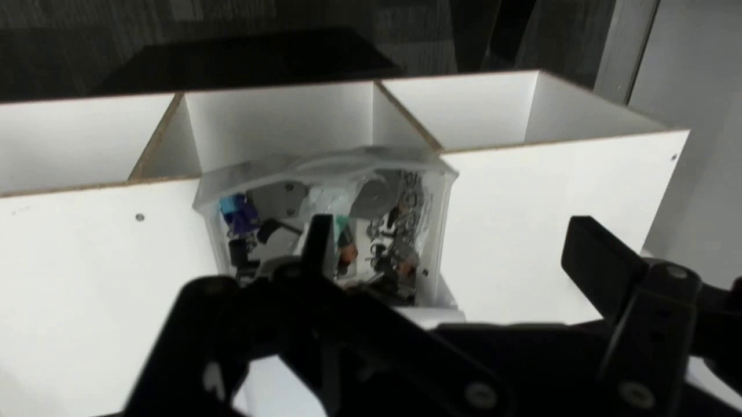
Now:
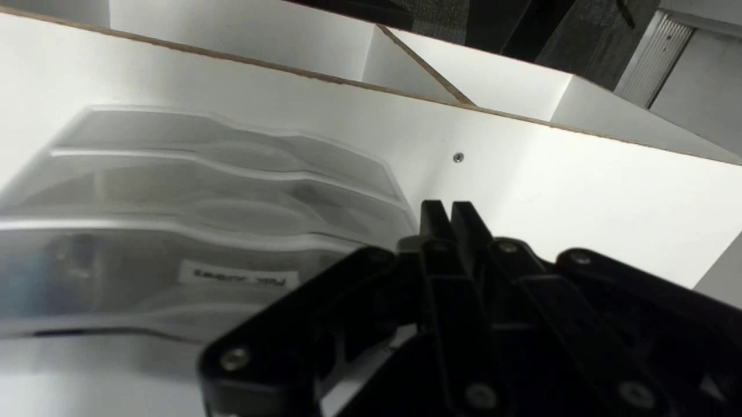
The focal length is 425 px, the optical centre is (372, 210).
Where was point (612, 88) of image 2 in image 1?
[600, 50]
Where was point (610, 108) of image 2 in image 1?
[566, 103]
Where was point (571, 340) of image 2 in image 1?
on the gripper
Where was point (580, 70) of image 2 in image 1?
[564, 44]
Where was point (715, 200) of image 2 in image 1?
[637, 168]
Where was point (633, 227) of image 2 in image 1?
[581, 200]
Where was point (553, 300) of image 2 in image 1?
on the gripper
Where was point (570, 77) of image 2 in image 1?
[537, 75]
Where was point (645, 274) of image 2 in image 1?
on the gripper
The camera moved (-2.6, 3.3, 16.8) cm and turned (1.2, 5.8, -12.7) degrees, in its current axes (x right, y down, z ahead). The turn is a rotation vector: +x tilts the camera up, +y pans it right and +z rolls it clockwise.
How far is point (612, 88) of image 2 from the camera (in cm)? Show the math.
Same point in image 1: (600, 50)
Lens distortion: small
Corrected for the turn = (600, 50) rotated by (-1.2, -5.8, 12.7) degrees = (573, 114)
Disparity in x = 573 − 612 = -39 px
Pixels from centre = 573 − 372 = 201 px
Depth = (focal length × move right − pixels from centre × move ahead) ÷ disparity = (425 × (-2.6) − 201 × 16.8) ÷ (-39) = (-1105 − 3376.8) ÷ (-39) = -4481.8 ÷ (-39) = 114.9 cm
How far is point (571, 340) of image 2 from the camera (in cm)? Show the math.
Same point in image 1: it moves with the camera, so can't triangulate
Depth by eye ≈ 8.1 cm
